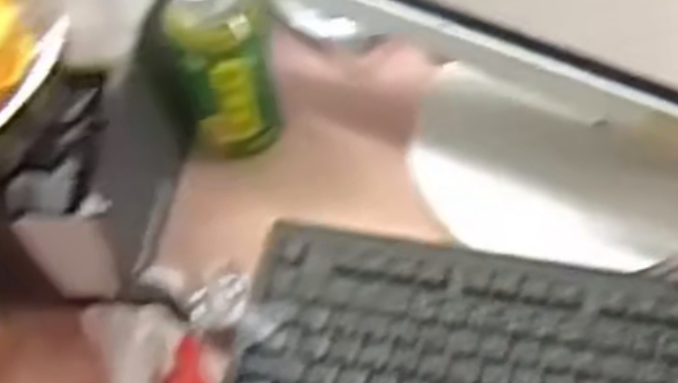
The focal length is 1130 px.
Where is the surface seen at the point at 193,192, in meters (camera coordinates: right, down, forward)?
(-0.099, 0.001, 0.781)

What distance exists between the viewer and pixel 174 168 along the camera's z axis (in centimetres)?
79.0

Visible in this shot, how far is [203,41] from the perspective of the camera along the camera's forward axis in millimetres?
718

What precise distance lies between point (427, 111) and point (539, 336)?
0.20m

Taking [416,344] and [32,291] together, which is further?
[32,291]

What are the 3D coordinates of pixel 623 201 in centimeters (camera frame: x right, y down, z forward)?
(18.7, 0.7, 72.9)

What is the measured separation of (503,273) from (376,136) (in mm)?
154

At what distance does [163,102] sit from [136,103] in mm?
21

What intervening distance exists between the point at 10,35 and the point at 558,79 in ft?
1.05

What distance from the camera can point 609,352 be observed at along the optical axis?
2.170ft

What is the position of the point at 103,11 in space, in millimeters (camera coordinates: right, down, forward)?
(-143, -109, 710)

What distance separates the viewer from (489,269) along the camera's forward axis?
27.54 inches

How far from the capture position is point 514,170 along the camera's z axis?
2.488ft

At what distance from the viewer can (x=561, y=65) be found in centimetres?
66.9

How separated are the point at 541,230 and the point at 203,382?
239mm

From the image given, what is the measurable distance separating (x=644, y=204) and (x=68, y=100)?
370 millimetres

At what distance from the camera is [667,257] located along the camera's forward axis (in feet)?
2.32

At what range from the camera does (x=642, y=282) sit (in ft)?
2.24

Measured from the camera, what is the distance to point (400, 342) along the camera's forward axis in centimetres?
68.6
